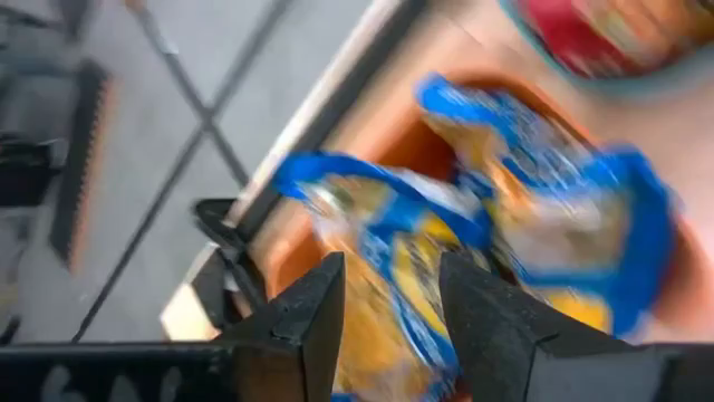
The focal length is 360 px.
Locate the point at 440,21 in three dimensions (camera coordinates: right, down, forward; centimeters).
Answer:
(5.8, -13.2, 26.0)

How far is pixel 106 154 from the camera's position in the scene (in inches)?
89.30

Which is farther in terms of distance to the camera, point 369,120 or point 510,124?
point 369,120

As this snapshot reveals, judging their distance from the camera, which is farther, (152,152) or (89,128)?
(89,128)

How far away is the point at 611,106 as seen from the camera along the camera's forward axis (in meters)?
0.207

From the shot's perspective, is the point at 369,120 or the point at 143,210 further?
the point at 143,210

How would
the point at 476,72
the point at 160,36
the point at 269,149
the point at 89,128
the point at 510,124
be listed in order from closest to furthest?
1. the point at 510,124
2. the point at 476,72
3. the point at 269,149
4. the point at 160,36
5. the point at 89,128

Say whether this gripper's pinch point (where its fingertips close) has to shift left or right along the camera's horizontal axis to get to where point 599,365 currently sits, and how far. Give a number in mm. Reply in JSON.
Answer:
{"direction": "right", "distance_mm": 20}

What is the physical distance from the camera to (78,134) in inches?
96.90

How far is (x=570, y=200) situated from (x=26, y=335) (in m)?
4.372

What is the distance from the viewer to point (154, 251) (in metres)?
2.023

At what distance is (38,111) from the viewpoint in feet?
8.886

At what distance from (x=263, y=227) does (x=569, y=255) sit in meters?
0.283

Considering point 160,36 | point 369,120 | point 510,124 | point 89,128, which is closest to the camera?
point 510,124

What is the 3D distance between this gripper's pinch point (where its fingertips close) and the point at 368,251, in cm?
7.1

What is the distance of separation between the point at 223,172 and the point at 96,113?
1326 millimetres

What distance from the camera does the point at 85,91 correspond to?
2393 mm

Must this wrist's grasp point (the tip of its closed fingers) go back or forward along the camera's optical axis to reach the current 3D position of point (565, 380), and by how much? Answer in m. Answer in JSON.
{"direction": "back", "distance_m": 0.059}

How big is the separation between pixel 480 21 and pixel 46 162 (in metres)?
3.379

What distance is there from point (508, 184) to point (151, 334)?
2.427 meters

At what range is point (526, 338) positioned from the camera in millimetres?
61

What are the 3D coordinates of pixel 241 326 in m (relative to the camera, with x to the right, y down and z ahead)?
(-0.021, 0.021, 0.063)

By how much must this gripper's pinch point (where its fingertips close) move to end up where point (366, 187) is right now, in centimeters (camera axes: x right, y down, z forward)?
(-0.7, -2.8, 6.9)

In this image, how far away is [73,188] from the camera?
2.534 meters

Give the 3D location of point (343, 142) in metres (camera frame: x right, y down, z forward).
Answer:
(-0.015, -0.053, 0.308)

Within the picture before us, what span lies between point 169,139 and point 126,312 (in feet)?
3.734

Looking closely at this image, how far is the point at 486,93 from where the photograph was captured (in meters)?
0.167
